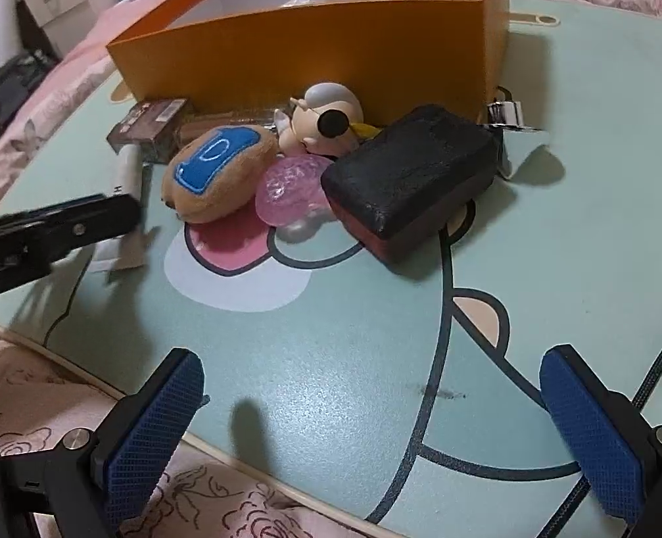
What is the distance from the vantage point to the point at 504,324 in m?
0.122

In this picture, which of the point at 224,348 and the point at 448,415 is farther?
the point at 224,348

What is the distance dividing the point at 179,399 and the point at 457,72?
0.153 m

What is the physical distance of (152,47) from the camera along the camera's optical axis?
196 mm

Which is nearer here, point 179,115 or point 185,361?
point 185,361

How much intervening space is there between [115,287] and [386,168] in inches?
5.51

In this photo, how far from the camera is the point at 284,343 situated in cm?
14.0

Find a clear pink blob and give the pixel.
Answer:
(292, 189)

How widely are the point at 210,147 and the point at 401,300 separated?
10.1 cm

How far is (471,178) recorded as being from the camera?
0.431 ft

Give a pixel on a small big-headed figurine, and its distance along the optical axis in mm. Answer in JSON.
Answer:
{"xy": [325, 120], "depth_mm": 157}

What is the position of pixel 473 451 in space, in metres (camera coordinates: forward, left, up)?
(0.103, -0.040, -0.054)

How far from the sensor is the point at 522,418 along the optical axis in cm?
10.4

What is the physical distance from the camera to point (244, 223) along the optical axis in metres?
0.177

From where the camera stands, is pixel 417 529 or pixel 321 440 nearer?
pixel 417 529

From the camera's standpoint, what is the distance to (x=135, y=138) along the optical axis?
0.216 m

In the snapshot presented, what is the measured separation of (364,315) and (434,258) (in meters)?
0.033

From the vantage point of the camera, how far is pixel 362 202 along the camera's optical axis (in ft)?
0.421

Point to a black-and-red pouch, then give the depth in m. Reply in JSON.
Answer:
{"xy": [414, 182], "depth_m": 0.128}

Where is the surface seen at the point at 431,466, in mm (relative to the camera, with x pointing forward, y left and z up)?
(104, -28, -58)
